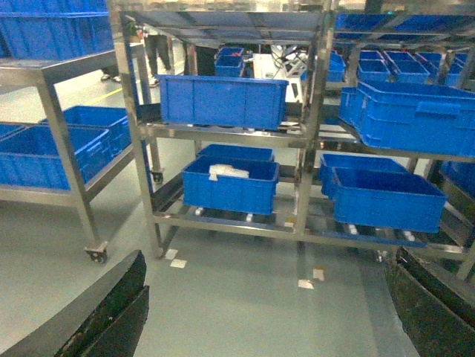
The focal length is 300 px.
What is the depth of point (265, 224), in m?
1.28
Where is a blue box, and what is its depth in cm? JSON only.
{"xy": [194, 100], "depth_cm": 110.9}
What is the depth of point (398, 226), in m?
1.27
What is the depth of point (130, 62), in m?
1.02
